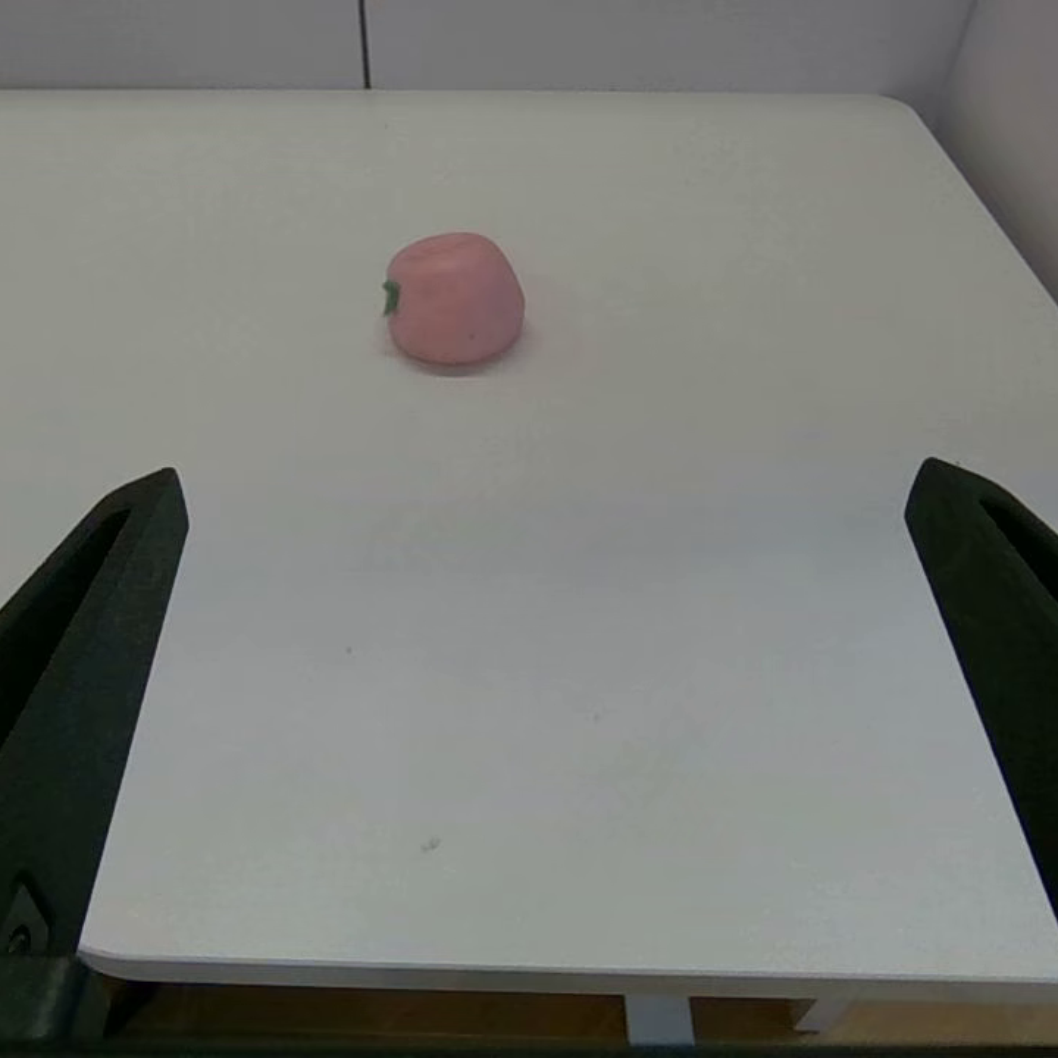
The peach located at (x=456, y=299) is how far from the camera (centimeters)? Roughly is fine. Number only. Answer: 40
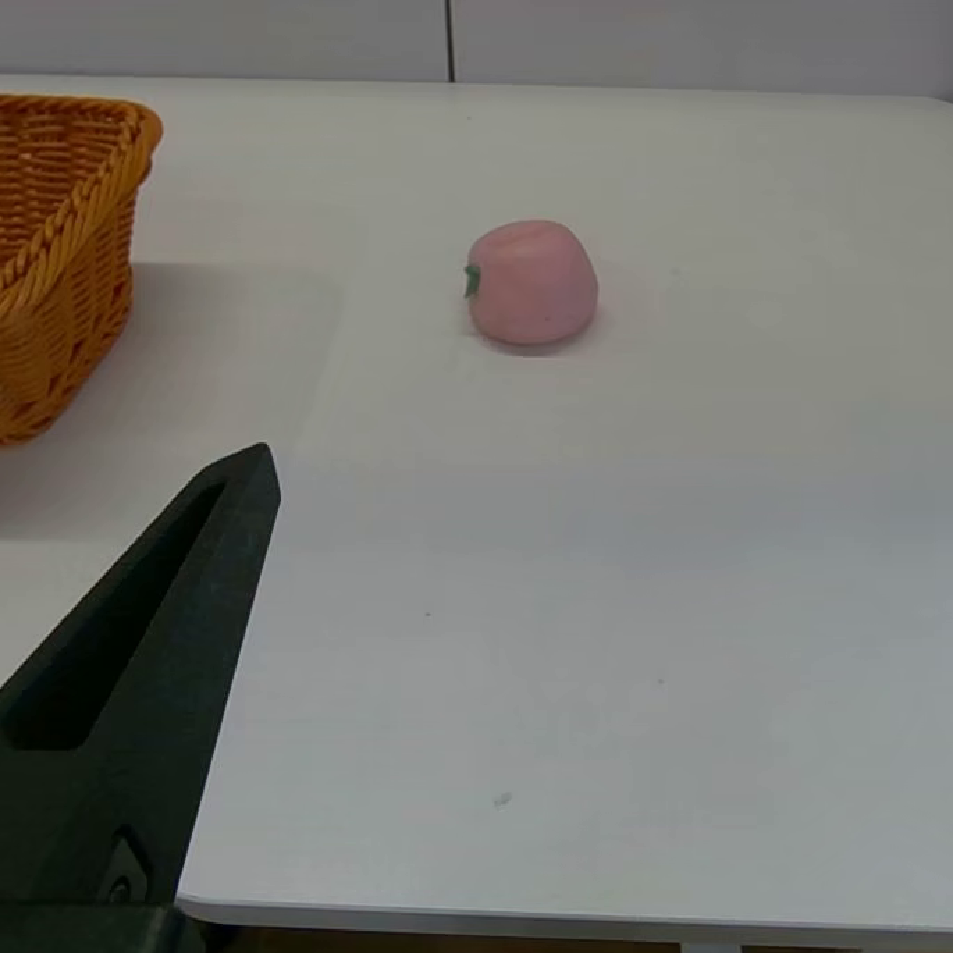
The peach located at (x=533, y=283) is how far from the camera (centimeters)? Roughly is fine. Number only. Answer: 40
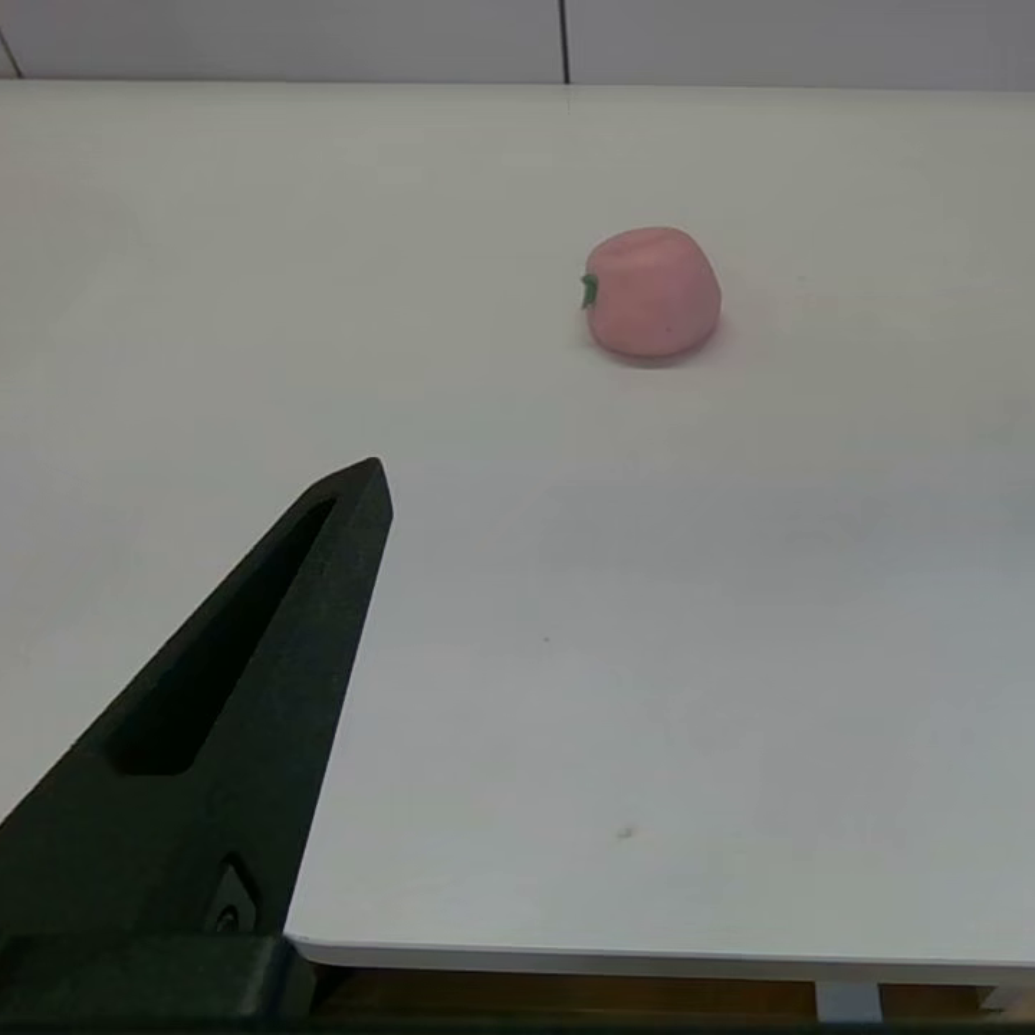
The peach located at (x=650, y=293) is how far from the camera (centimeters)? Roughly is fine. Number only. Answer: 40
